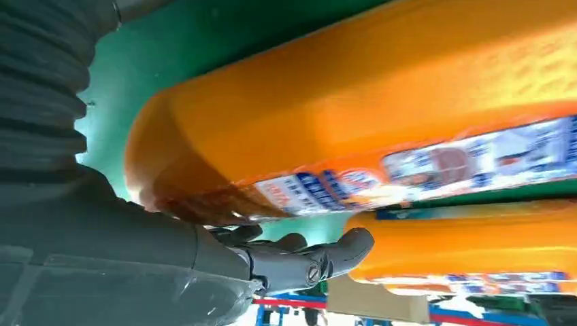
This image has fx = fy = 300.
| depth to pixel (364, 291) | 766 millimeters. |
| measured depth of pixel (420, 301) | 721 millimeters. |
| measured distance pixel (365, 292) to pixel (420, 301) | 133 millimeters. |
